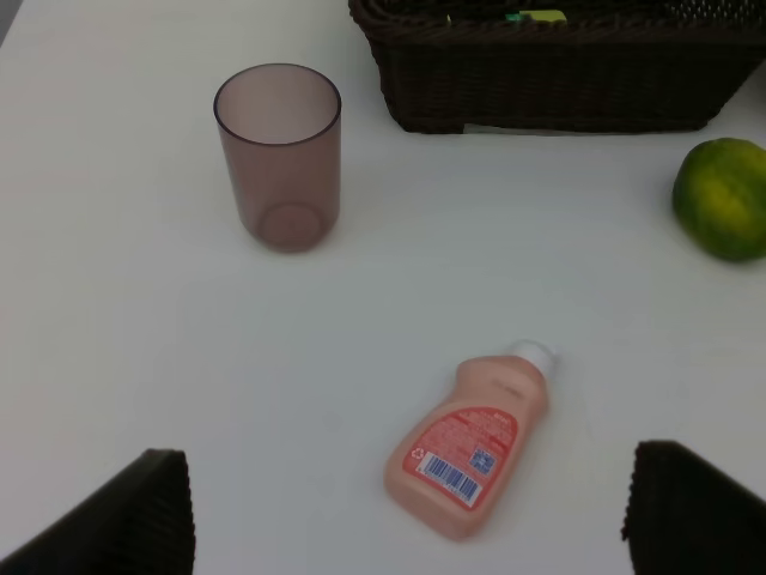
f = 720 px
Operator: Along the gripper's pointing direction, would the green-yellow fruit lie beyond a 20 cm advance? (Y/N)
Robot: Y
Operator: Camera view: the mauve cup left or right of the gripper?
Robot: Looks like left.
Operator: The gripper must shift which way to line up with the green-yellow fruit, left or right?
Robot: Right!
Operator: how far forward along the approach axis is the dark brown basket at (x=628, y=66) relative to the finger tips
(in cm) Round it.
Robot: It's 39 cm.
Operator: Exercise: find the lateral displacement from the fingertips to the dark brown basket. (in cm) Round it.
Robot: 15 cm right to line up with the dark brown basket.
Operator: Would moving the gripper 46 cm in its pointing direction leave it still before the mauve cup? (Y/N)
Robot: N
